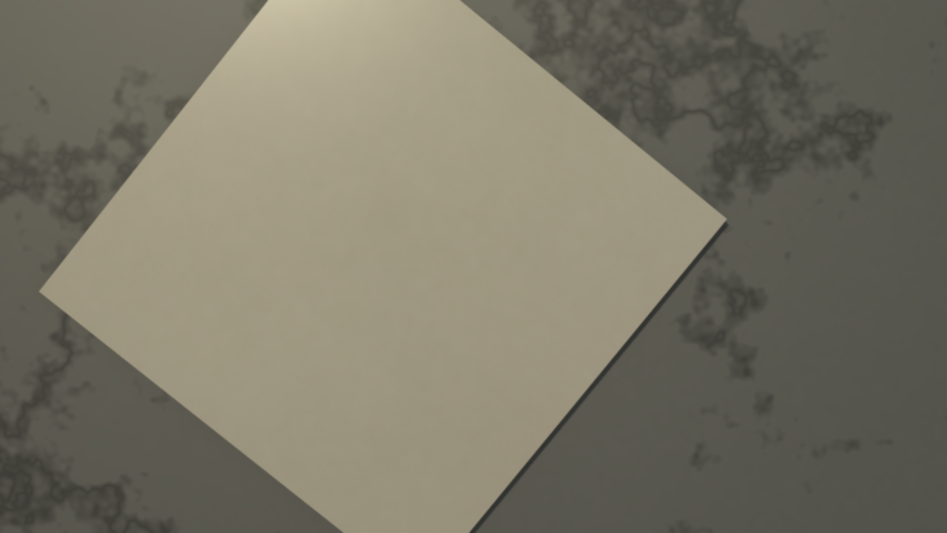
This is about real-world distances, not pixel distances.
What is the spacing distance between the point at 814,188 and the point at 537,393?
3.05 inches

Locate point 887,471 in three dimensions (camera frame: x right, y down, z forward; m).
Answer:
(0.094, 0.047, 0.279)

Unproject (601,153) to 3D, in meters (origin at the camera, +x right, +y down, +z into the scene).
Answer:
(0.028, -0.025, 0.271)

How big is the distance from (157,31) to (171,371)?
76mm

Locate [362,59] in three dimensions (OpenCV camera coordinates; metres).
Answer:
(-0.025, -0.046, 0.269)

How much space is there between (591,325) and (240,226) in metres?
0.081

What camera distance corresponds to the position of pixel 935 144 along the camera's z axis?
0.899ft

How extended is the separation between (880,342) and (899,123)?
49 mm

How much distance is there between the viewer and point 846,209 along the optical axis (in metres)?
0.275

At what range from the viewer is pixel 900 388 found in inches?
10.93

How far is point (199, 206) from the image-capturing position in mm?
272

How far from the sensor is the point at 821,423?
27.8 cm

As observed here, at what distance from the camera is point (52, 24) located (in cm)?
27.2

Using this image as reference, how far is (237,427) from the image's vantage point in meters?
0.275

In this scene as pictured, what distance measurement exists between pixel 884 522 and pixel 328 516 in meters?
0.127

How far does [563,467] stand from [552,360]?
2.5 centimetres

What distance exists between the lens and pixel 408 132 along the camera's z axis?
10.64 inches

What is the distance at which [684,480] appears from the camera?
279 millimetres
